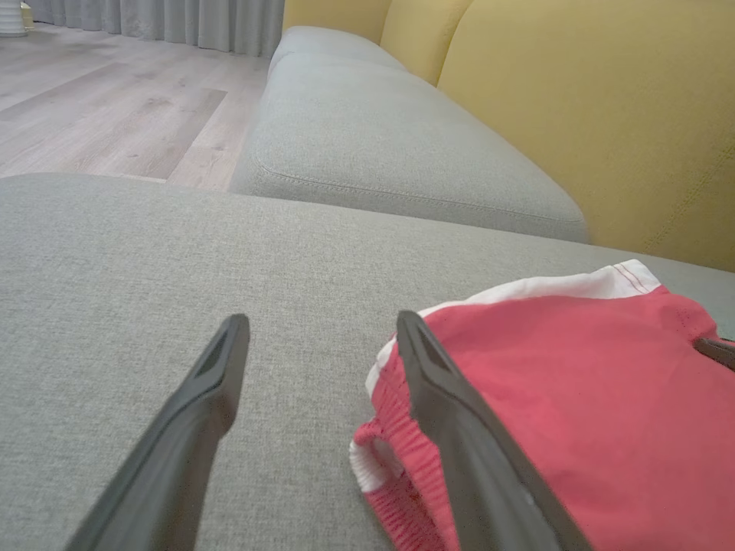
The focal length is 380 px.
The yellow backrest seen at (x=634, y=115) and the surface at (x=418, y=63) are 1.203 m apart.
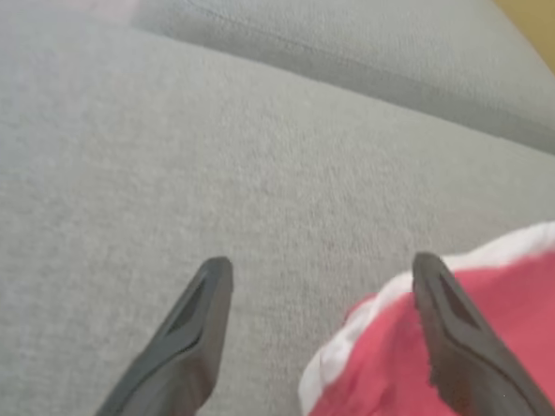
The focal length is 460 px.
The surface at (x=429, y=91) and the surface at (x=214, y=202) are 0.372 m apart.
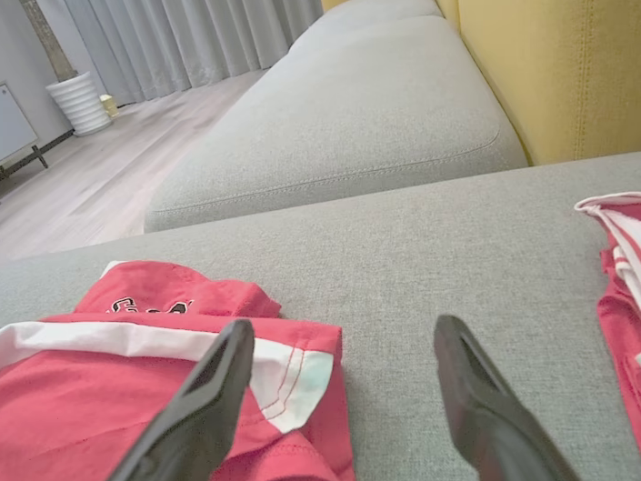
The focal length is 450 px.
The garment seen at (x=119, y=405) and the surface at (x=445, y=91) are 0.671 m apart.
